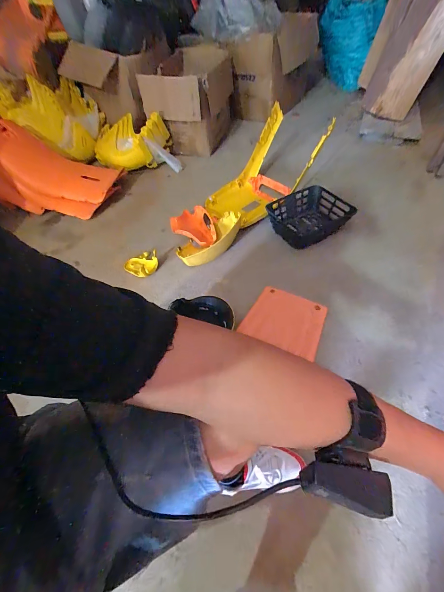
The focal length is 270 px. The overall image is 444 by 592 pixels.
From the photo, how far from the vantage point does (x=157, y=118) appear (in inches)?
54.30

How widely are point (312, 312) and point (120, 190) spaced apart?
1125mm

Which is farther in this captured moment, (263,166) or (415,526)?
(263,166)

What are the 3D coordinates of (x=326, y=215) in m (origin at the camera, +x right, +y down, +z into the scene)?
(0.466, -0.361, 1.184)

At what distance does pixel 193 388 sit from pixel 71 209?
142.5 cm

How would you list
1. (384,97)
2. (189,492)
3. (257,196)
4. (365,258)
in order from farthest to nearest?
(384,97)
(257,196)
(365,258)
(189,492)

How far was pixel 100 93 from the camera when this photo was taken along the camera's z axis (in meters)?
1.45

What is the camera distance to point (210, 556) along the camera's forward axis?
58.1cm

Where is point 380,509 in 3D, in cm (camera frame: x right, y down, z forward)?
(13.2, 17.8, 22.1)

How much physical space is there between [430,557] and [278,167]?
69.65 inches

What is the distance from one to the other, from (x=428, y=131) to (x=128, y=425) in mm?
1979

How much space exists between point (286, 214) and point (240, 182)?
12.22 inches

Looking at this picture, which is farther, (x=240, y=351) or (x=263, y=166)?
(x=263, y=166)

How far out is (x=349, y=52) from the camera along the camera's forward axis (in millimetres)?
1897

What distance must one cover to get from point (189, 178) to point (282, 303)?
45.61 inches

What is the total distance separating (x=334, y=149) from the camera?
5.119 feet

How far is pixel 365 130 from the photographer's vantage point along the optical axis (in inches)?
58.84

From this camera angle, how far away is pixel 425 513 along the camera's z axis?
597mm

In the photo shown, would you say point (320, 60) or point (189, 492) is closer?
point (189, 492)

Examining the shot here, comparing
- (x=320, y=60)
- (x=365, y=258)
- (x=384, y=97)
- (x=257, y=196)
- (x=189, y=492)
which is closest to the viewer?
(x=189, y=492)

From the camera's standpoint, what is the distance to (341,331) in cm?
88.2

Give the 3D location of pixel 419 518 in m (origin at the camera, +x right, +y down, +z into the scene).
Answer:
(0.443, 0.499, 0.596)

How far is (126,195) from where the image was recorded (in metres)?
1.39
